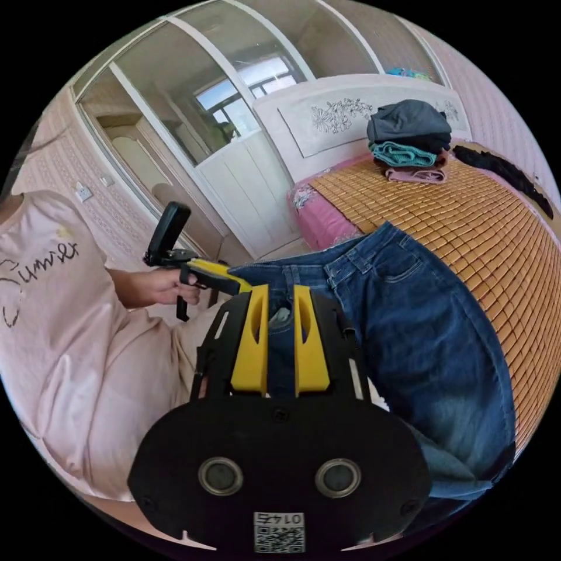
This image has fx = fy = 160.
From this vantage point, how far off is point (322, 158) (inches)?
27.1 in

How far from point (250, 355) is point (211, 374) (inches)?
0.8 in

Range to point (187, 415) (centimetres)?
4.1 cm

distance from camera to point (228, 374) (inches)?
2.4 in

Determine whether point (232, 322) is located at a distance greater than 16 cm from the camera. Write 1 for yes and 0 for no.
0

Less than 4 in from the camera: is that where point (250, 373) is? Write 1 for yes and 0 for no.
1

